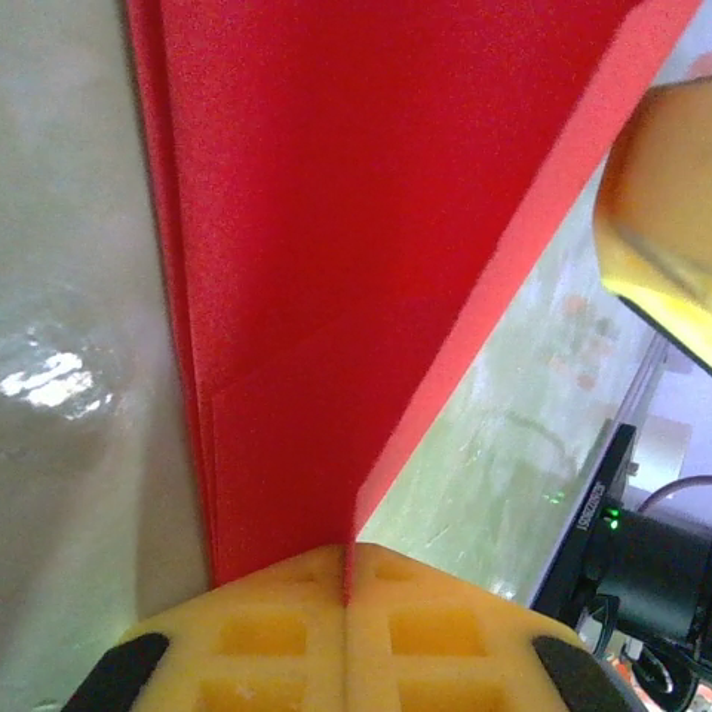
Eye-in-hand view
Homework: given the wrist camera view, must the robot's hand move up or down to point directly at the red sheet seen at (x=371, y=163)? Reply in plain English. Up, in the image.
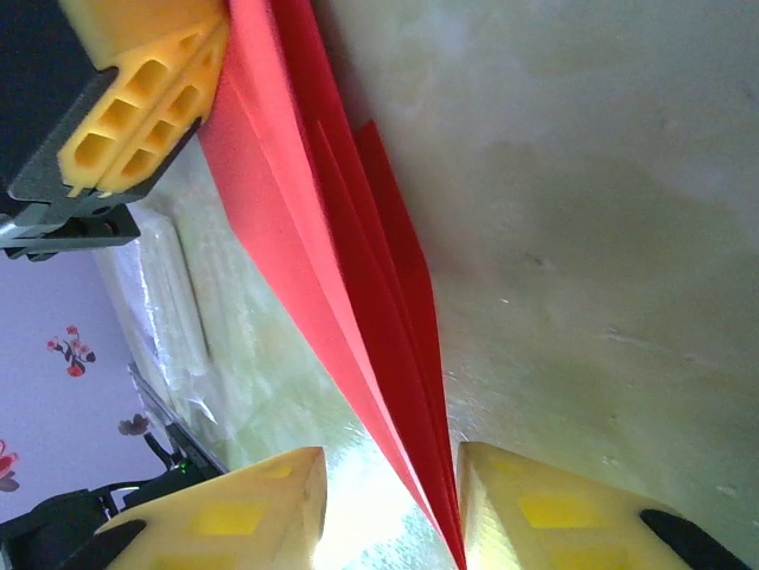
Homework: given the wrist camera view, must the robot's hand move up or down to point directly at the red paper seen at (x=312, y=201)? Reply in plain English. Up, in the image.
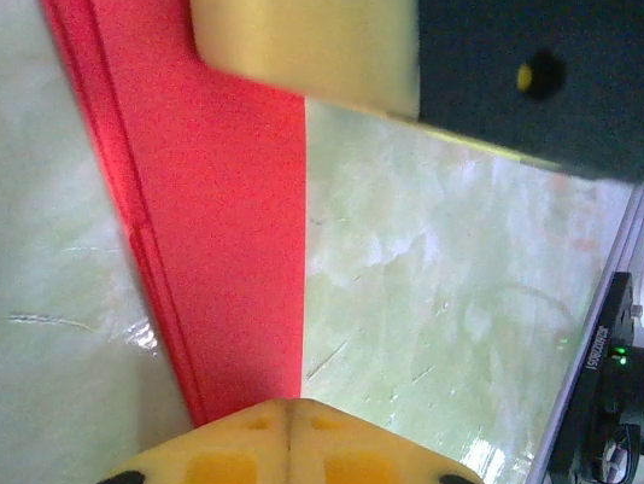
Homework: given the wrist camera view, must the robot's hand move up or down to point directly at the red sheet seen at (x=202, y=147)? Reply in plain English. Up, in the image.
